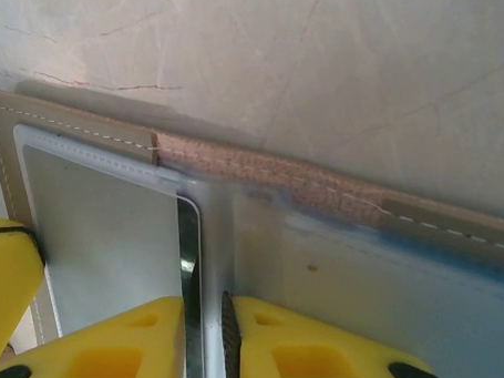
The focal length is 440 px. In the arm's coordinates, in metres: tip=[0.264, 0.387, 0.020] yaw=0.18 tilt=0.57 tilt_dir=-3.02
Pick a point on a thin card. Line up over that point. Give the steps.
Thin card: at (191, 265)
Where the gripper would land: (209, 315)
Offset right in the picture ≈ -0.004 m
Offset up in the picture ≈ 0.011 m
Picture right, in the arm's axes = (cos(yaw), sin(yaw)) = (cos(0.18), sin(0.18)) = (0.984, 0.179)
Picture up, in the arm's axes = (-sin(yaw), cos(yaw)) = (-0.179, 0.984)
Move = offset right × picture right + offset up × picture up = -0.004 × (0.984, 0.179) + 0.011 × (-0.179, 0.984) = (-0.006, 0.010) m
Target = tip + move = (0.264, 0.387) + (-0.006, 0.010) = (0.258, 0.397) m
Distance to move = √((-0.006)² + 0.010²) = 0.012 m
Lined up already (within 0.02 m)? 0.012 < 0.02, so yes
